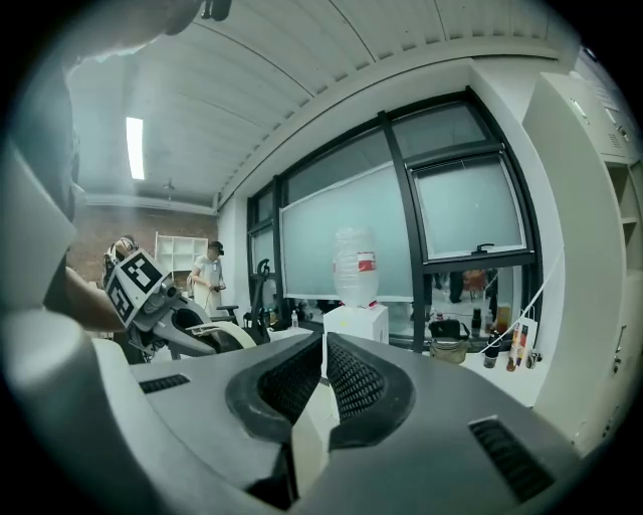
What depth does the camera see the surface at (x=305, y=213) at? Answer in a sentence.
The surface at (x=305, y=213) lies at roughly 181 cm from the camera.
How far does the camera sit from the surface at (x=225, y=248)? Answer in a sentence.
Seen from the camera, the surface at (x=225, y=248) lies at a depth of 265 cm.
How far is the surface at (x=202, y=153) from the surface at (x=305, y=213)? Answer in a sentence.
From the surface at (x=202, y=153) to the surface at (x=305, y=213) it is 188 cm.
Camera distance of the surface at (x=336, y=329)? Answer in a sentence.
The z-distance from the camera to the surface at (x=336, y=329) is 79 cm.
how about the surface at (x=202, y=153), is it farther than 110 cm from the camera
yes
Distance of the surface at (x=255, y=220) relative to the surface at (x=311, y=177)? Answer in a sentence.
The segment joining the surface at (x=311, y=177) and the surface at (x=255, y=220) has a length of 144 cm.
